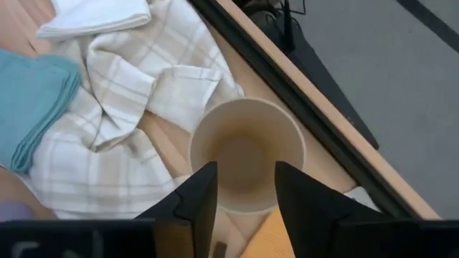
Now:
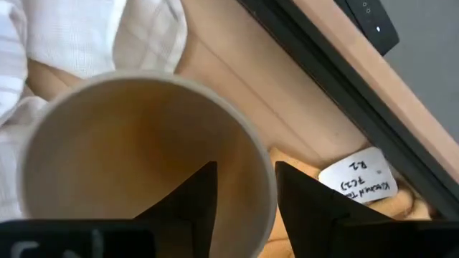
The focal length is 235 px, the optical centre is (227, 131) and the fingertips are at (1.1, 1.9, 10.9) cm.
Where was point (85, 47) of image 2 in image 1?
[183, 105]
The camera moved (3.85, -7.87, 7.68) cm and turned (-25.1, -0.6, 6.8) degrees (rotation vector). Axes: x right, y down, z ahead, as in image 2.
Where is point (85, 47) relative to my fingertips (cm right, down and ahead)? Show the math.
In image 1: (183, 105)
Lens distortion: small
Corrected for the turn = (183, 105) rotated by (25.1, 0.6, -6.8) degrees = (169, -5)
Parallax in x = 169 - 85 = 84 px
Pixels from centre = 169 - 227 = -58 px
Depth = (focal length × move right - pixels from centre × move ahead) / parallax = (235 × 3.85 - (-58) × 7.68) / 84 = (904.75 - (-445.44)) / 84 = 1350.19 / 84 = 16.1 cm
Right of the camera ≈ -9.9 cm
Down from the camera ≈ -5.8 cm
From the fingertips = (right, down, depth) - fingertips = (-9.9, -5.8, 16.1) - (1.1, 1.9, 10.9) = (-11.0, -7.7, 5.2) cm
If I closed now, would that point be between the fingertips? no
